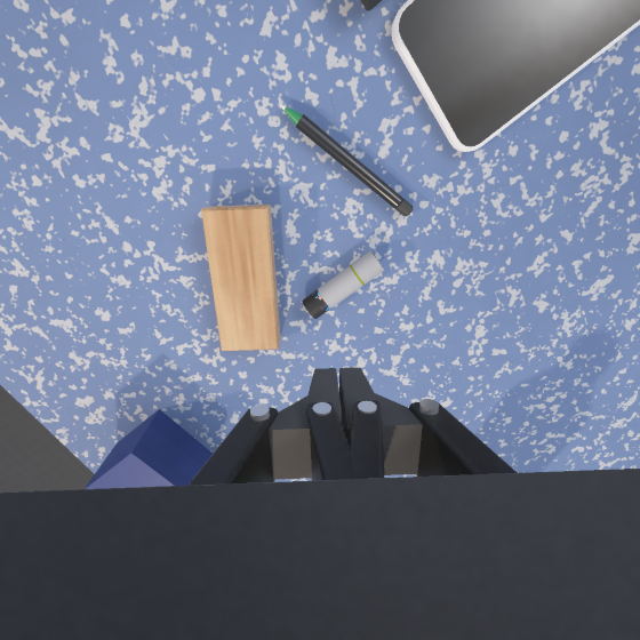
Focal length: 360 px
(1) Distance from camera: which is greater, pixel column 228, row 368 or the battery located at column 343, row 285? Answer in JSON.
Solution: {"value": "pixel column 228, row 368"}
(2) i need the depth for pixel column 26, row 486
[inches] Answer in JSON.
Solution: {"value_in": 43.5}
(3) Checking: how far is the block located at column 242, row 276 from my camera right now in inches? Answer in JSON.
Solution: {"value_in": 7.8}
(4) What is the distance between the camera and the pen located at column 349, row 161 in inches? Answer in JSON.
Solution: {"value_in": 7.4}
